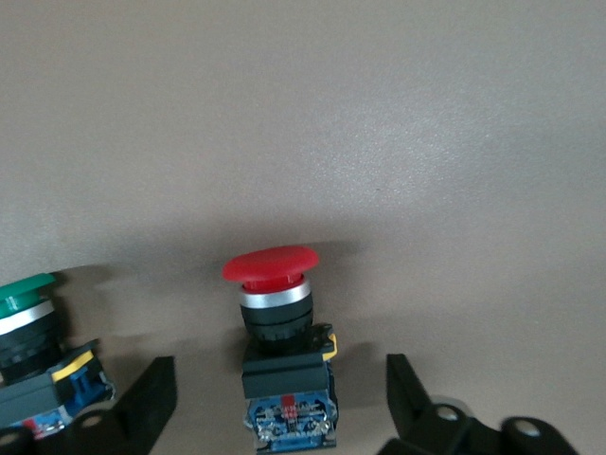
Is the green-capped button at (20, 296) at a distance of less than 200 millimeters from the tips of the gripper fingers? Answer yes or no. -> yes
the move, not forward, that aims the claw at the red button at (268, 270)? Use mm. Roughly is fine. Number only. Count right and up as positive. -> -4, +45
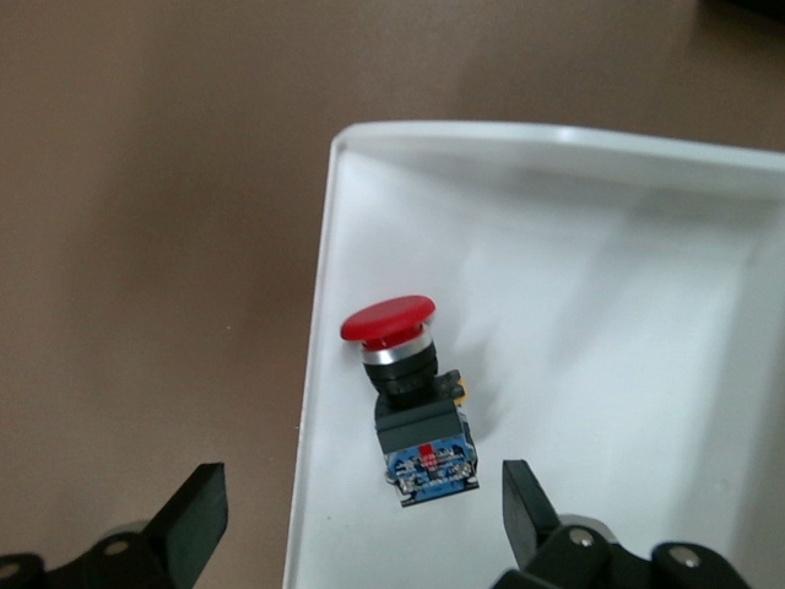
Is the red button at (390, 322) at a distance of less than 90 millimeters from the tips of the gripper fingers? Answer yes or no. -> yes
